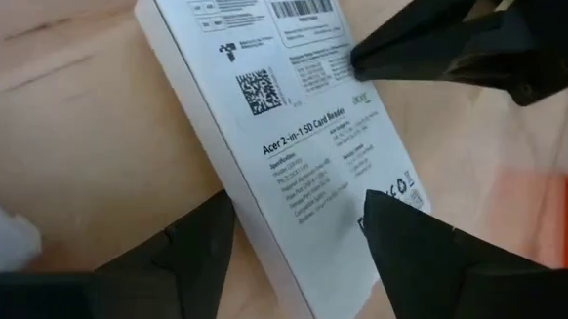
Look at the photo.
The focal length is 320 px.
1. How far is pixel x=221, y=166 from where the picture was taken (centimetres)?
10 cm
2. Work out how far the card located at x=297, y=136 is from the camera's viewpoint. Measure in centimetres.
11 cm
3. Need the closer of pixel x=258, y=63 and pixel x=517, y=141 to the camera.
Pixel x=258, y=63
